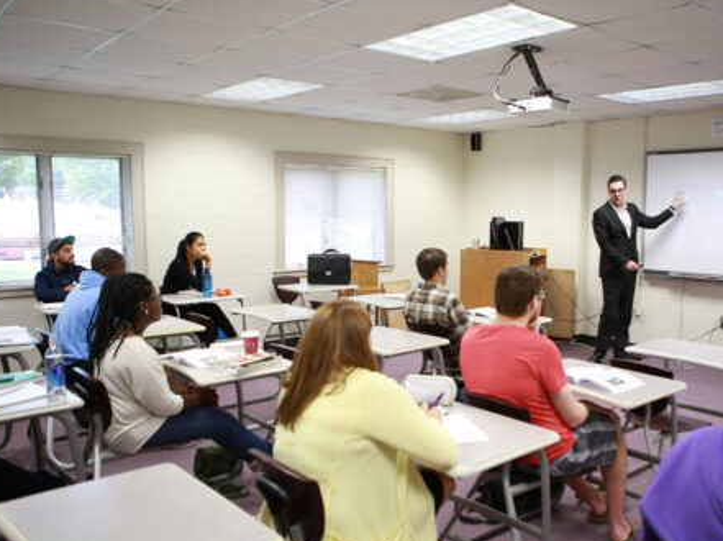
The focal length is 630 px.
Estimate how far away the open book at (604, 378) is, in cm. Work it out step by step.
Endpoints: (565, 369), (641, 385)
Actual span ≈ 34.8 cm
Span in pixels = √((641 - 565)² + (385 - 369)²) = 78 px
Depth = focal length × actual span / span in pixels = 630 × 34.8 / 78 = 281.1 cm
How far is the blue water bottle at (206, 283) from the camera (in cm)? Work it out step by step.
Endpoints: (207, 266), (207, 298)
Actual span ≈ 29.5 cm
Span in pixels = 298 - 266 = 32 px
Depth = focal length × actual span / span in pixels = 630 × 29.5 / 32 = 580.8 cm
